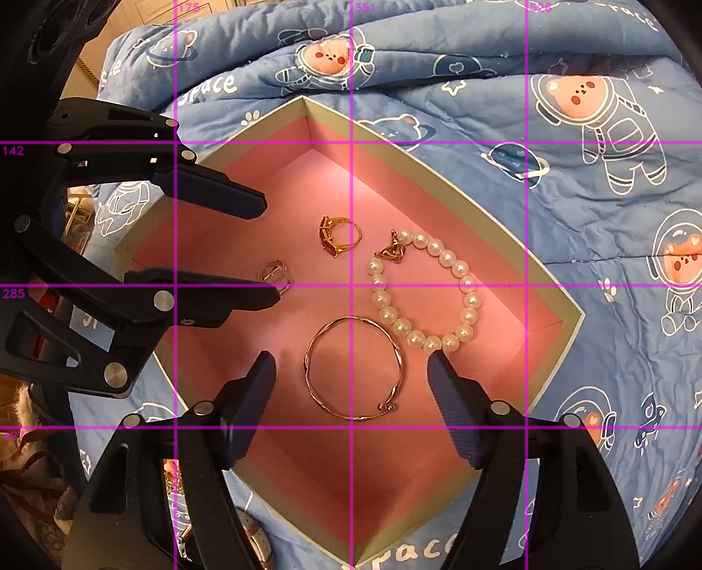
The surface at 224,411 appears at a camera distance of 7.1 centimetres.
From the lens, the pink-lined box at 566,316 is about 9.7 centimetres away.
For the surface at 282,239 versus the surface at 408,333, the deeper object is the surface at 282,239.
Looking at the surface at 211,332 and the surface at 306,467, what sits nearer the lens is the surface at 306,467.
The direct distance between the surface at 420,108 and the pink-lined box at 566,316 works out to 19.4 centimetres.
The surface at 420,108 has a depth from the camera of 19.0 centimetres.
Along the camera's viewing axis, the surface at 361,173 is 16.1 centimetres out.
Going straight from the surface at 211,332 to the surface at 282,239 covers 7.1 centimetres.
